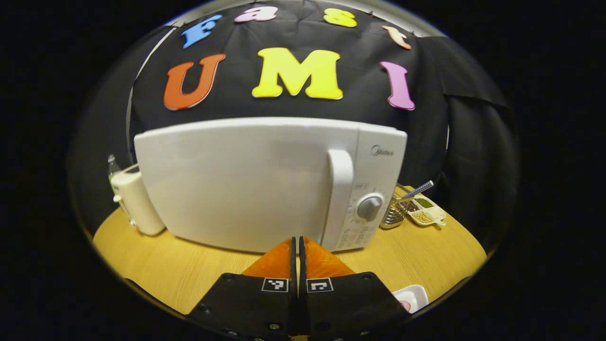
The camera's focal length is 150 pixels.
In camera coordinates, the point at (183, 103) has a depth of 16 inches.
Between the point at (343, 246) and the point at (182, 195), the greater distance from the camera belongs to the point at (343, 246).
The 3D distance between the white microwave at (246, 185) and the control knob at (369, 207) comes to 6 inches.
The camera is separated from the control knob at (369, 207) by 7 inches.
The camera's distance to the point at (384, 265) comes out to 8 inches.
When the point at (267, 102) and the white microwave at (246, 185) are compared by distance to the camera, the closer is the white microwave at (246, 185).
The distance between the lens and the point at (343, 70) is 19 inches.
